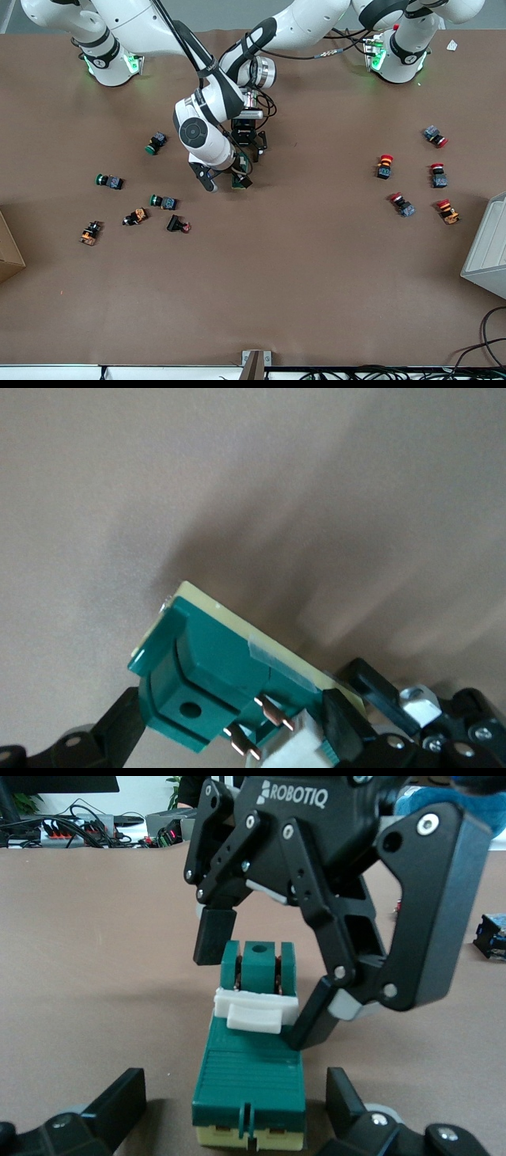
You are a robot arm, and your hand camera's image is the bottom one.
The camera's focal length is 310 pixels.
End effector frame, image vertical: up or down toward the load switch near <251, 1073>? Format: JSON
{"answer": "up"}
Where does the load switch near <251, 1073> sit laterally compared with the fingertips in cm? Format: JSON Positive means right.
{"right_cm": 0.9}
